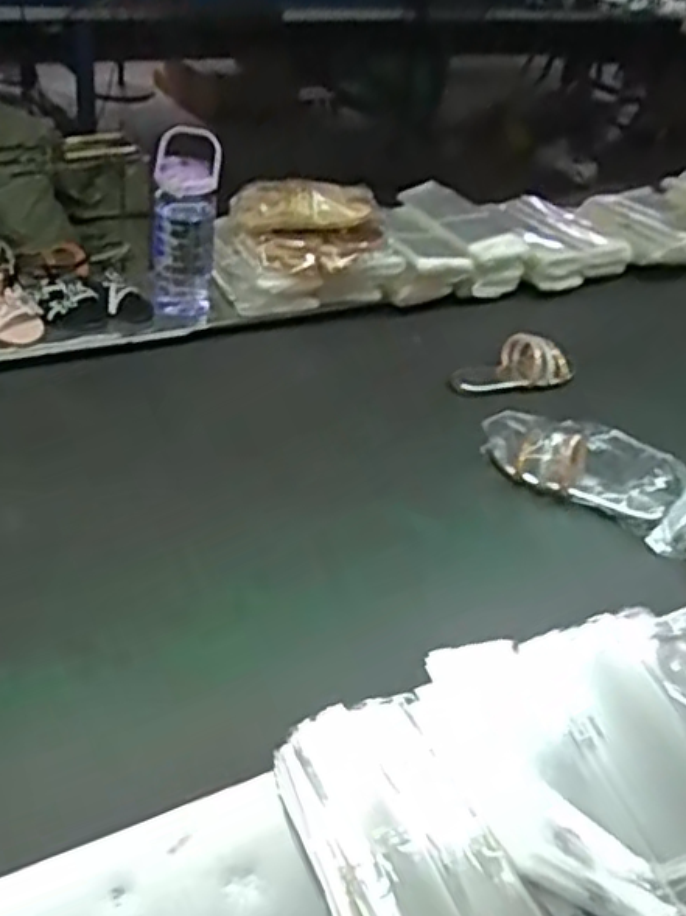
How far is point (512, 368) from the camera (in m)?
1.415
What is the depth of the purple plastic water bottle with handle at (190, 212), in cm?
145.5
